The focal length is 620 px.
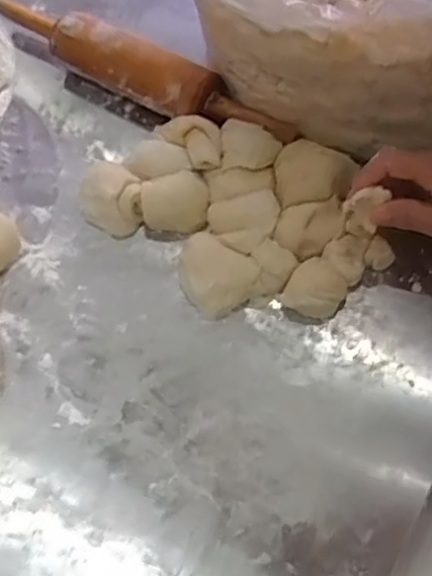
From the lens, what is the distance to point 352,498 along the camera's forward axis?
0.433m

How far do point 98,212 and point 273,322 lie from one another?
6.85 inches

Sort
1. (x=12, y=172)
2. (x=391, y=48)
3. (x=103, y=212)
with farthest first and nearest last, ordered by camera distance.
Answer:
(x=12, y=172)
(x=103, y=212)
(x=391, y=48)

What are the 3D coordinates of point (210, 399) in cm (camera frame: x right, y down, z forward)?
(-0.3, 8.2, 47.6)

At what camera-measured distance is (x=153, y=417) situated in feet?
1.554

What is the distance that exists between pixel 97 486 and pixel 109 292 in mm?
149

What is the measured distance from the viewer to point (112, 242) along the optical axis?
54.0 centimetres

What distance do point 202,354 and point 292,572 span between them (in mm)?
162

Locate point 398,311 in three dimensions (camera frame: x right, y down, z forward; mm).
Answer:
(146, 18, 487)

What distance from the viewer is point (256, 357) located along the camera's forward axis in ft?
1.583

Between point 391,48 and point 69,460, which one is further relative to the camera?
point 69,460

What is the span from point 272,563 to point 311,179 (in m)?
0.281

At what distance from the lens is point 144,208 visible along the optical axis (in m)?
0.528

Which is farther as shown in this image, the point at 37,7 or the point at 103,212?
the point at 37,7

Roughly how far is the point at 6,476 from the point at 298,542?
0.688 ft

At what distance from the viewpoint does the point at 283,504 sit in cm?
43.7

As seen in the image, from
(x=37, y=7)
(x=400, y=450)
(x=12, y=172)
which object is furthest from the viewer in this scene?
(x=37, y=7)

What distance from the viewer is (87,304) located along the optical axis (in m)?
0.518

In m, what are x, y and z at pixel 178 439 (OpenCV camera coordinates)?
(-0.026, 0.108, 0.465)

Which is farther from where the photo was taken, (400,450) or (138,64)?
(138,64)

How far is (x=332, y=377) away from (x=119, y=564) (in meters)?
0.191

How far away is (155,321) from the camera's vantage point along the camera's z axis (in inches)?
19.85

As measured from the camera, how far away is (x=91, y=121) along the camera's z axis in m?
0.601
